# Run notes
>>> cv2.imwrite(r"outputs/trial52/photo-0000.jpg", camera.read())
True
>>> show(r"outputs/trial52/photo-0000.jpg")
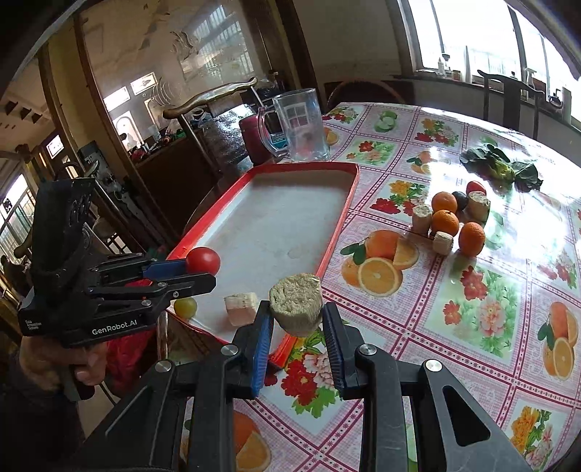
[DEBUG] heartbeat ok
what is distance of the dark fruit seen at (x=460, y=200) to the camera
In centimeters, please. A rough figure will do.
~23 cm
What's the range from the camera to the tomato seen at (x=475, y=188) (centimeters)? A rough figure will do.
~23 cm
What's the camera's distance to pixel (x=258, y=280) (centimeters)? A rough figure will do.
~25 cm
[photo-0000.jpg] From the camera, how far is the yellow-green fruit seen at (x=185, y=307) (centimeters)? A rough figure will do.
~22 cm
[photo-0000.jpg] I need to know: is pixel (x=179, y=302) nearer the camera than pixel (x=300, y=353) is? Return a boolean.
false
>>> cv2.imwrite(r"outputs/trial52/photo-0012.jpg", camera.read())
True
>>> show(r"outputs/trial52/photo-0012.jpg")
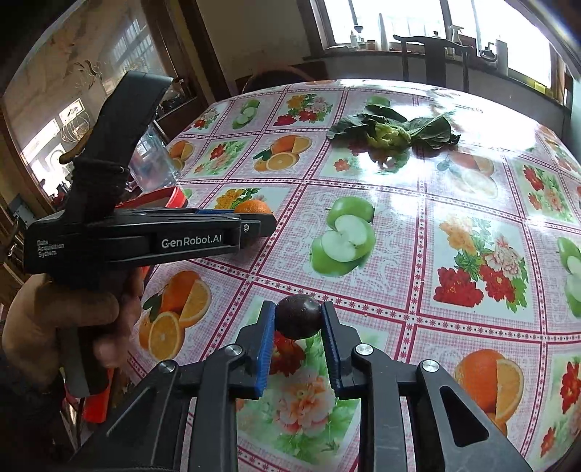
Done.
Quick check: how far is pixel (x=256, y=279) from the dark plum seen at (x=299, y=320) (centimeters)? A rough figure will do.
~7 cm
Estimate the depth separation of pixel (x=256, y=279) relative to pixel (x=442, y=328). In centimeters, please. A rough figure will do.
~6 cm
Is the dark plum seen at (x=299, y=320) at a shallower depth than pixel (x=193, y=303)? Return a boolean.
true
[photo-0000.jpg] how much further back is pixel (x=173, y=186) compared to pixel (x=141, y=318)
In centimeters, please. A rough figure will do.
~97 cm
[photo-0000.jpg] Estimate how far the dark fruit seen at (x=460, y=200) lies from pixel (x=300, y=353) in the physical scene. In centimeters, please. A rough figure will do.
~27 cm
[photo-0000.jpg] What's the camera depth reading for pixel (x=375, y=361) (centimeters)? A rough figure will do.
~7 cm
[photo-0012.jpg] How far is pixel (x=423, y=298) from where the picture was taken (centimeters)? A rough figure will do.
~13 cm
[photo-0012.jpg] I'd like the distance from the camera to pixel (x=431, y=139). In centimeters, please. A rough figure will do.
~22 cm
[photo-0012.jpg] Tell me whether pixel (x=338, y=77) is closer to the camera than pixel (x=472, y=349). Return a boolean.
false
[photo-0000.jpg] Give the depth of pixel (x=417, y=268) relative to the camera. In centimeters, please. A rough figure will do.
~21 cm
